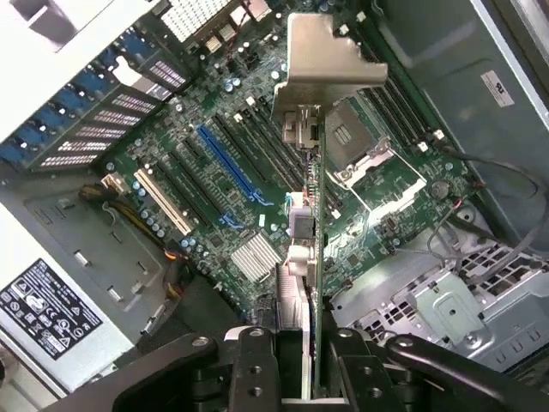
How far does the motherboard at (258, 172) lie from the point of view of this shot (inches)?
Its depth is about 14.2 inches.
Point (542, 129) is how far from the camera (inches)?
It's about 9.4 inches away.
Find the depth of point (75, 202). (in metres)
Estimated at 0.305 metres.
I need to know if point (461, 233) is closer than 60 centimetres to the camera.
yep
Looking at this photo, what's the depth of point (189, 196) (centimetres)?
37.6 centimetres.
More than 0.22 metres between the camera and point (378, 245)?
yep
